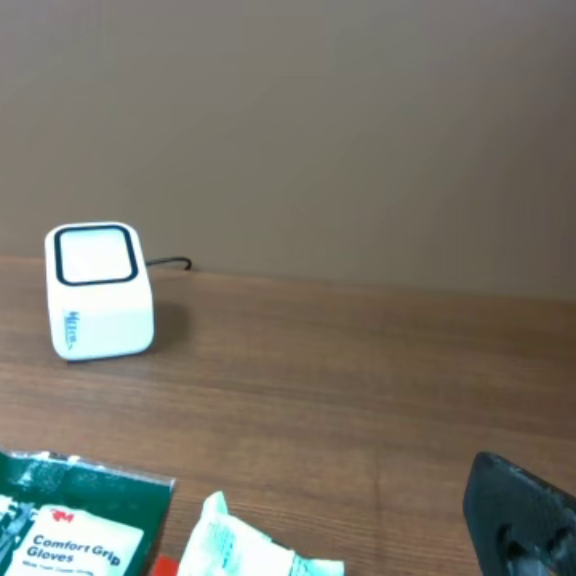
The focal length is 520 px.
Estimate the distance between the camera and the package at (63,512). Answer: 29.7 cm
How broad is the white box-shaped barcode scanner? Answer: 8.5 cm
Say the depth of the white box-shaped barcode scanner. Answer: 45.2 cm
